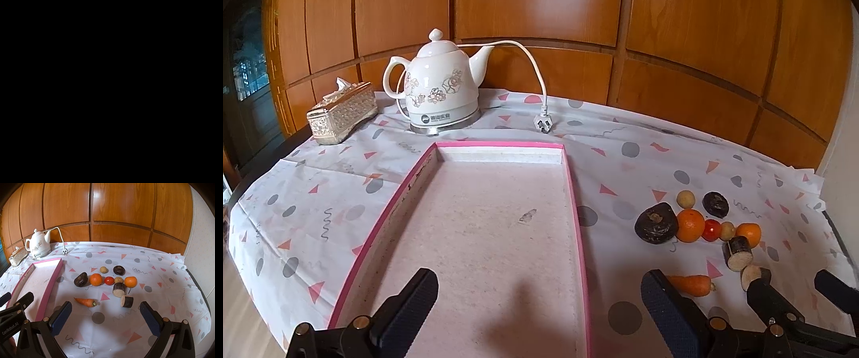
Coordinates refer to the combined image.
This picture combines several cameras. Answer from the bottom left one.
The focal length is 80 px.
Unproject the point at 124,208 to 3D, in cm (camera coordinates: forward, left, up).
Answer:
(33.7, -10.6, 38.2)

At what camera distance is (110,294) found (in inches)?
9.14

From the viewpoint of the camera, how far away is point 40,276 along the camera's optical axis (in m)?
0.26

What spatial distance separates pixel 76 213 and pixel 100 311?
526 mm

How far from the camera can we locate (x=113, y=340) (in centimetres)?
13.3

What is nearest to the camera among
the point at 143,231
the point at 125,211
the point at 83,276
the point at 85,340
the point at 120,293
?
the point at 85,340

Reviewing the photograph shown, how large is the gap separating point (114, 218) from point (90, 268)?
32.8cm

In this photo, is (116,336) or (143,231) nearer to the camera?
(116,336)

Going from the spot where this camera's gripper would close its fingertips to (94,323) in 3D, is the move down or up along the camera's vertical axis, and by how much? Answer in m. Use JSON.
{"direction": "down", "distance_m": 0.066}

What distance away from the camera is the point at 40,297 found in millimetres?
191

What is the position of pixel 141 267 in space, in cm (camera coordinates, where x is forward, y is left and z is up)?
(34.6, -16.4, 4.3)

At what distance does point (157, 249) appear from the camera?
474 millimetres

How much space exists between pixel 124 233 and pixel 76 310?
47.2 cm

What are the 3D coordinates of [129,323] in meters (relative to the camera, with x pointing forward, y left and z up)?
(0.165, -0.057, -0.108)

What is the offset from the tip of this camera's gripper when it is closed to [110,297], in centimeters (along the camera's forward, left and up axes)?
(9.5, -1.3, -2.0)

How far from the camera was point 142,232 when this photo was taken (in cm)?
42.1

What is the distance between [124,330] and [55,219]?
0.67 meters

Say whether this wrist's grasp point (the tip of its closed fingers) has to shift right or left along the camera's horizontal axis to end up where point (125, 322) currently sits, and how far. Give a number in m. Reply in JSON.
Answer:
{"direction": "right", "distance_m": 0.045}

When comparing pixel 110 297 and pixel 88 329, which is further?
pixel 110 297

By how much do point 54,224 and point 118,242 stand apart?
0.47 m

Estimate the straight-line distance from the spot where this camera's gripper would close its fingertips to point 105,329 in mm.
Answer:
80

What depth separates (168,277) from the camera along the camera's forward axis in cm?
30.6

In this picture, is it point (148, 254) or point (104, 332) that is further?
point (148, 254)

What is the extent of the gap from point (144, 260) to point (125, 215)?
11.18 inches

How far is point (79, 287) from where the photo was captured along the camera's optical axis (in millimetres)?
237

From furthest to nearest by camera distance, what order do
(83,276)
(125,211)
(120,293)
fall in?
(125,211) > (83,276) > (120,293)

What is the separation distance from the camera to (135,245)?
1.587 feet
